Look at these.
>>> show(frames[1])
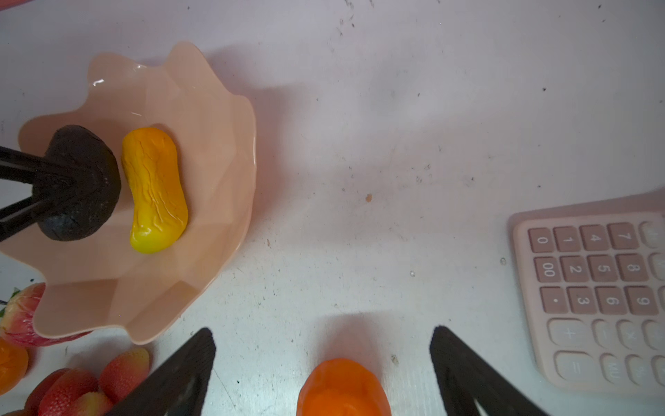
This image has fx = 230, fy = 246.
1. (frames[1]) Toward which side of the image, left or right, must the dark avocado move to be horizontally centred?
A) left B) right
B
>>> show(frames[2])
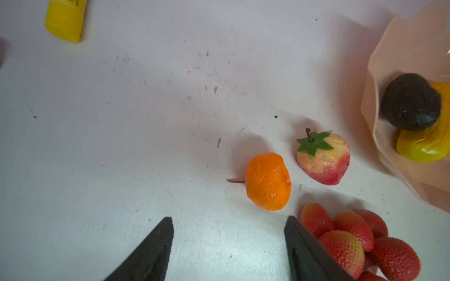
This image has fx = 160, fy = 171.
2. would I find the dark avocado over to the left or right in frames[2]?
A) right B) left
A
